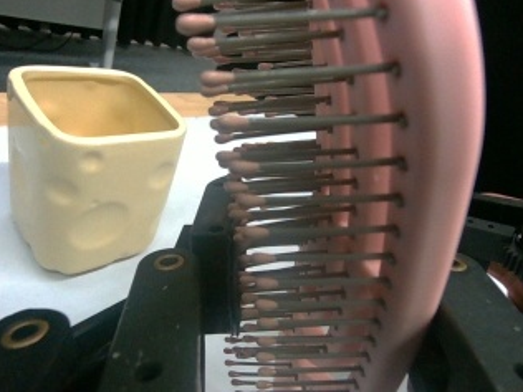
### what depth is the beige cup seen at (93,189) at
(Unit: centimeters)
19.4cm

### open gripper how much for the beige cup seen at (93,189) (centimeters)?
9.7cm

